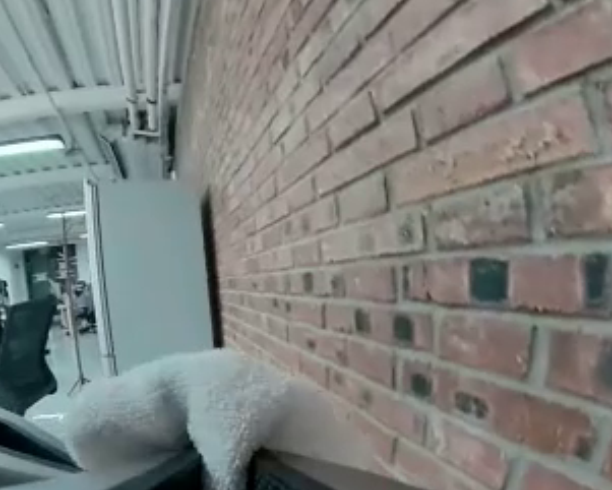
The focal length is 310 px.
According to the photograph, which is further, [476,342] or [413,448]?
[413,448]

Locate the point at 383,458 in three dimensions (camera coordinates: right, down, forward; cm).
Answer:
(13.1, 31.0, 39.9)

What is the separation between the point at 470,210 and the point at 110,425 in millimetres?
339

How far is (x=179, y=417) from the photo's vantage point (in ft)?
0.282

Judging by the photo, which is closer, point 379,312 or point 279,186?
point 379,312

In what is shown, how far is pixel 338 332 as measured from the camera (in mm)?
527

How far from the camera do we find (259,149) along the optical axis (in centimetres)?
83.4

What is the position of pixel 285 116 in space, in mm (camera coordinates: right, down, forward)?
(-37, -281, 671)

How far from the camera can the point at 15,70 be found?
1678mm

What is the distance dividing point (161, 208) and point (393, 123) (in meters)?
1.260

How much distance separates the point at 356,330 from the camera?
478 millimetres

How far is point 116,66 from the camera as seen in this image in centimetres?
217.0

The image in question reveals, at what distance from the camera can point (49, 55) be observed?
1.722 metres

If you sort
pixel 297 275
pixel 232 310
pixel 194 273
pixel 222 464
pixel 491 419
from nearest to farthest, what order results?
pixel 222 464, pixel 491 419, pixel 297 275, pixel 232 310, pixel 194 273

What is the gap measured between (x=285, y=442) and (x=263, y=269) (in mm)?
783

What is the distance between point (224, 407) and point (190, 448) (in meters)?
0.020

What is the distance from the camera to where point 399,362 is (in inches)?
15.40

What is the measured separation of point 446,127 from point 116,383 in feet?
1.198

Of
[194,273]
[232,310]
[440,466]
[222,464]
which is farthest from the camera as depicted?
[194,273]

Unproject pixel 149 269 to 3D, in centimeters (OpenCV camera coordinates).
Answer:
(-72.3, 9.8, 130.6)

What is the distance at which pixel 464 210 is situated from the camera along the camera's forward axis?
1.027 ft

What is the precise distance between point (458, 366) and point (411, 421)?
0.112 m

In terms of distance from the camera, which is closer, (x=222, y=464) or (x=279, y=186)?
(x=222, y=464)
